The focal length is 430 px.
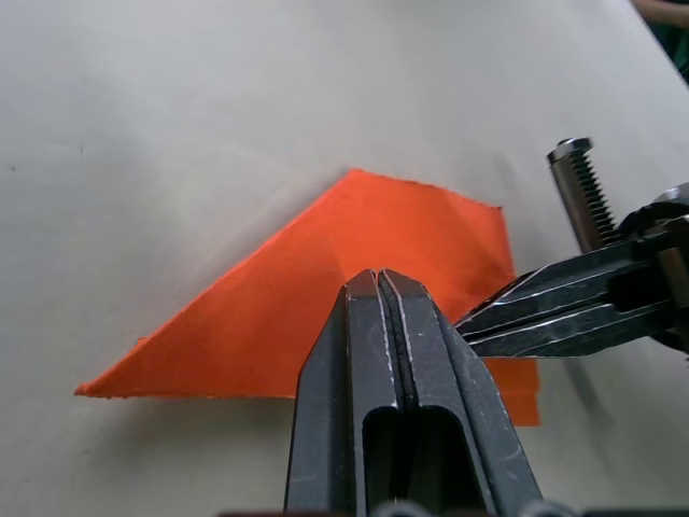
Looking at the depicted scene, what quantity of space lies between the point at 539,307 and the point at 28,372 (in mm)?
130

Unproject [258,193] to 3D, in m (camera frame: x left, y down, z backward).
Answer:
(0.025, -0.019, -0.125)

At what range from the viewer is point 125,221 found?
10.3 cm

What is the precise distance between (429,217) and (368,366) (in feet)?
0.312

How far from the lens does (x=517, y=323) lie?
0.128m

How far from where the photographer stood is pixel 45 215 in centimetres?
9.5

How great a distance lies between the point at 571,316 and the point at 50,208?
0.143 meters

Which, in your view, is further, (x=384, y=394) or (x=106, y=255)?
(x=106, y=255)

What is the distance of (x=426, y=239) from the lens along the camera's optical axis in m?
0.142

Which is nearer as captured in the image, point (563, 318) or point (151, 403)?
point (151, 403)

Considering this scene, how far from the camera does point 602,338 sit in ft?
0.424

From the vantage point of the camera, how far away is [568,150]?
170mm

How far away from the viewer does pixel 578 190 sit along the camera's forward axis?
0.166m

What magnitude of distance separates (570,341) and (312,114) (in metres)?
0.112

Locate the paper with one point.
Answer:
[270, 312]

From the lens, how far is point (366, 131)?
0.523 ft

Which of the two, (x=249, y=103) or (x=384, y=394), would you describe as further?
(x=249, y=103)

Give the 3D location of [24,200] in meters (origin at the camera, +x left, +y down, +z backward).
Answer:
(0.072, -0.013, -0.094)
